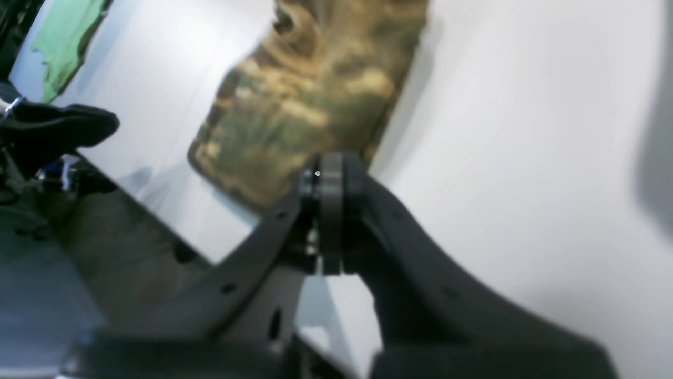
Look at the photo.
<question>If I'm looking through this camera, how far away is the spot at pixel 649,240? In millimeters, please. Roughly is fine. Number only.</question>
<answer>155</answer>
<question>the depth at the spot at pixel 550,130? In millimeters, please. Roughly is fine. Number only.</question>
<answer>187</answer>
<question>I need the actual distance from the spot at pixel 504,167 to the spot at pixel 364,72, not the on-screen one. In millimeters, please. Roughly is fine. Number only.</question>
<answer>122</answer>
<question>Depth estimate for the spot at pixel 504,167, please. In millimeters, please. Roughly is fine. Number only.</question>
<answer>195</answer>
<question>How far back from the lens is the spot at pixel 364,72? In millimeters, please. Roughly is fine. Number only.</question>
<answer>223</answer>
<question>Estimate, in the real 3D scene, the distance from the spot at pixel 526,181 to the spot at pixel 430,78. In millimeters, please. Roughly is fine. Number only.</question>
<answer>107</answer>
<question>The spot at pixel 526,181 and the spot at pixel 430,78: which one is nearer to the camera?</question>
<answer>spot at pixel 526,181</answer>
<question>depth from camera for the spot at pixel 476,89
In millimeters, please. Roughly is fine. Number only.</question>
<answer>213</answer>
